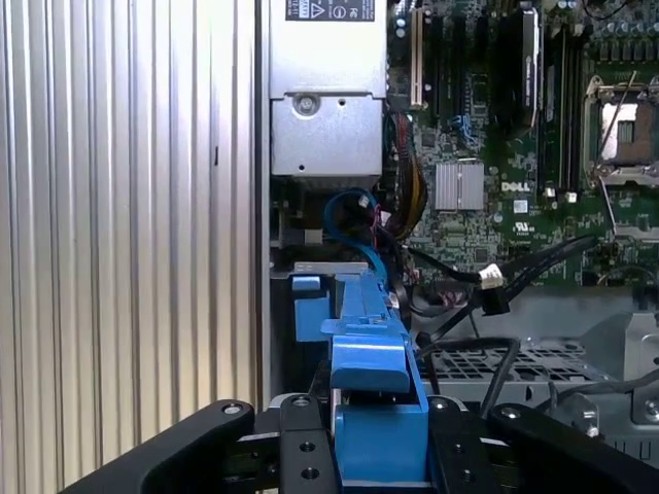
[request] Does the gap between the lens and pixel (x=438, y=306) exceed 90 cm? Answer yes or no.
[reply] no
